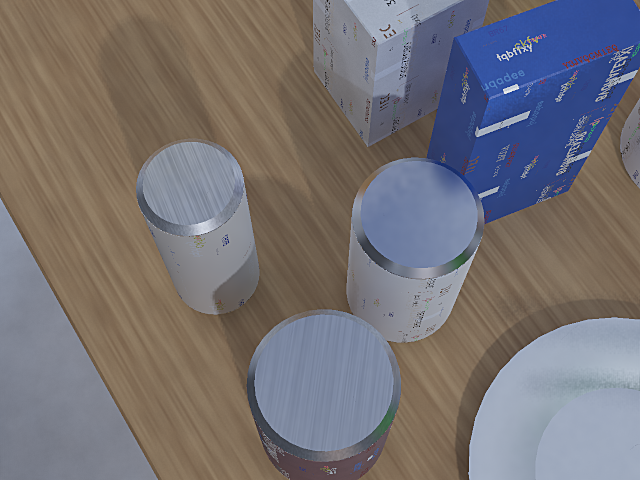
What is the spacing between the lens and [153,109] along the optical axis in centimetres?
62.5

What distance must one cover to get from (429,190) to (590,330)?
0.510ft

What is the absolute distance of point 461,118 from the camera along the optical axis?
0.473 meters

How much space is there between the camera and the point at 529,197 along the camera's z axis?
58.1cm

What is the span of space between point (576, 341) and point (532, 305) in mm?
36

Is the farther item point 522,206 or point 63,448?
point 63,448

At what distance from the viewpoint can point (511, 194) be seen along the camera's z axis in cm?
56.2

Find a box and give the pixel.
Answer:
(534,98)

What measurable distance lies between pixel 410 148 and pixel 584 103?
0.508 feet

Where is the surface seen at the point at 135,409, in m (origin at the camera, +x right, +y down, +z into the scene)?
(-0.108, 0.100, 0.550)

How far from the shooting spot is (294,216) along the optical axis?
1.955ft

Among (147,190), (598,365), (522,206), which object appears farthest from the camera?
(522,206)

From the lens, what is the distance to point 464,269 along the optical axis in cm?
47.2

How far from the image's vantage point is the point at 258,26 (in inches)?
25.58

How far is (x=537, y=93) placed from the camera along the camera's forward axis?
44.4 cm

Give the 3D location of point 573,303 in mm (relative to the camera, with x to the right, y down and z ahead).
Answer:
(155, 39, 574)

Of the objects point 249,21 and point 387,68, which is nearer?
point 387,68

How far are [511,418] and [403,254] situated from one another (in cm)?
14.2
